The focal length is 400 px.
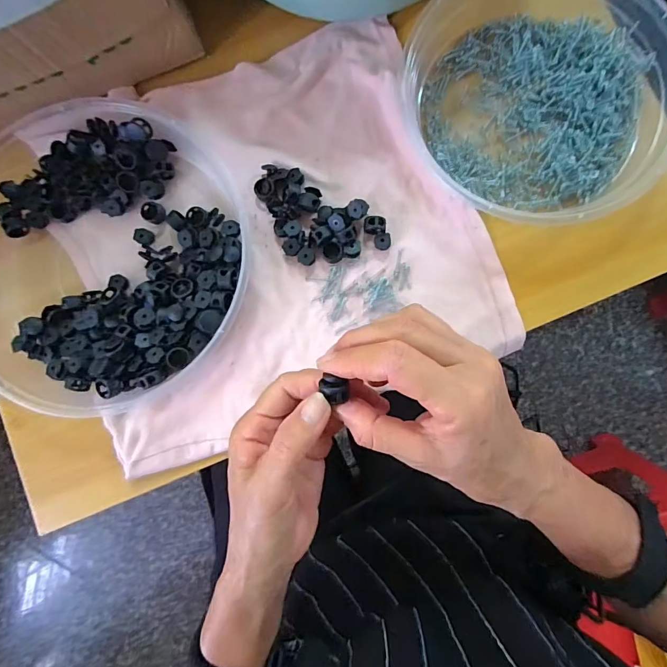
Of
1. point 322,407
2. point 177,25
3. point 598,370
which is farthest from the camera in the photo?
point 598,370

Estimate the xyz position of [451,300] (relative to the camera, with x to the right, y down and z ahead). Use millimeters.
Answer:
(94, -27, 305)

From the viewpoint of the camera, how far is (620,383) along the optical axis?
0.80m

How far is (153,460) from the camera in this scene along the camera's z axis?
1.059 feet

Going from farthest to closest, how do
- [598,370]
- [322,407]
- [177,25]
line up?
[598,370] > [177,25] > [322,407]

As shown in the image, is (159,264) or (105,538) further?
(105,538)

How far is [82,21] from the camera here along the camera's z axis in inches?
10.55

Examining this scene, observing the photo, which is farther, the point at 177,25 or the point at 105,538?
the point at 105,538

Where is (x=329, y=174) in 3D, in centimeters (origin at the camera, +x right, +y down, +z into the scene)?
(-0.2, -13.1, 31.8)

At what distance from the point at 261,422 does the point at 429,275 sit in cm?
17.0

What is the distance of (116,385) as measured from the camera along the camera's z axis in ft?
1.01

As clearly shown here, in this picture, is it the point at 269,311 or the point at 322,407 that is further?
the point at 269,311

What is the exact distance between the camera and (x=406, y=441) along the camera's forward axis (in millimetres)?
206

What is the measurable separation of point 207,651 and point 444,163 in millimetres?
370

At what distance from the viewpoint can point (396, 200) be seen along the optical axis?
0.31 m

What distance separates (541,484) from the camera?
219 mm

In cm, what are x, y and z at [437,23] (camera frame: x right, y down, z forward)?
(8.0, -23.7, 28.7)

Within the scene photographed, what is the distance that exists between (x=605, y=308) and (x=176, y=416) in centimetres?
84.0

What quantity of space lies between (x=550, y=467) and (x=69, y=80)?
17.28 inches

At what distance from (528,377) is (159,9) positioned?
81.2 centimetres

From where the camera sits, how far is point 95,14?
267 millimetres

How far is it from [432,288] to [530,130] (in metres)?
0.15

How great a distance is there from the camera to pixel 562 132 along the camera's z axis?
0.952 feet
